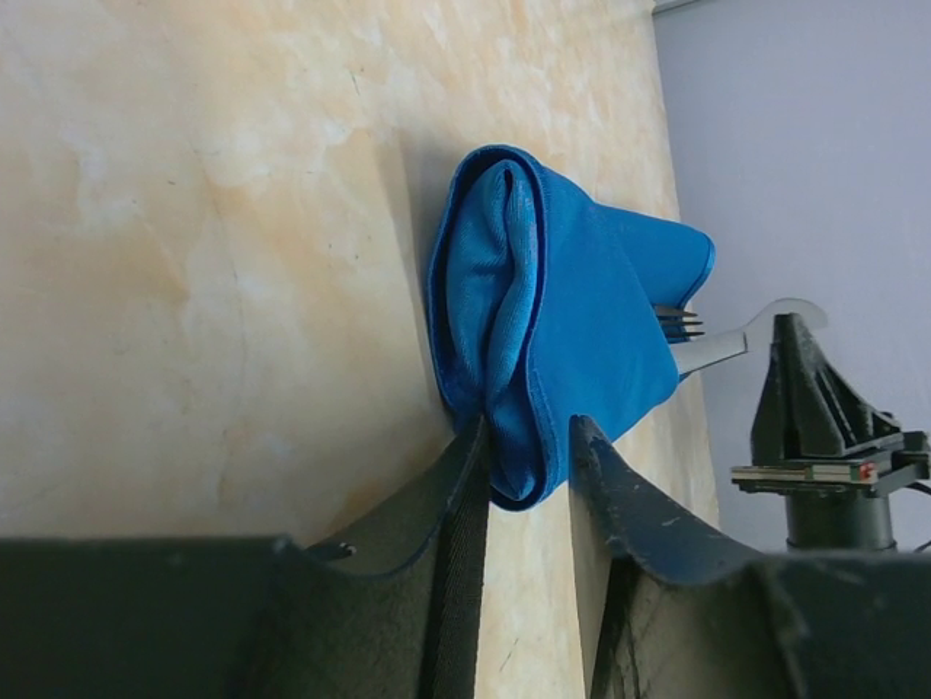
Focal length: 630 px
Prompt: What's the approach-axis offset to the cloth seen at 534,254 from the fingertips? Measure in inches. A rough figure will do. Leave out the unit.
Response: 1

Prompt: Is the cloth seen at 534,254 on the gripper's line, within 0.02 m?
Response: Nope.

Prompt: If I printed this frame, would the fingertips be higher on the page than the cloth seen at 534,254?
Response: Nope.

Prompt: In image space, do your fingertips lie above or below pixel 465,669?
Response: Above.

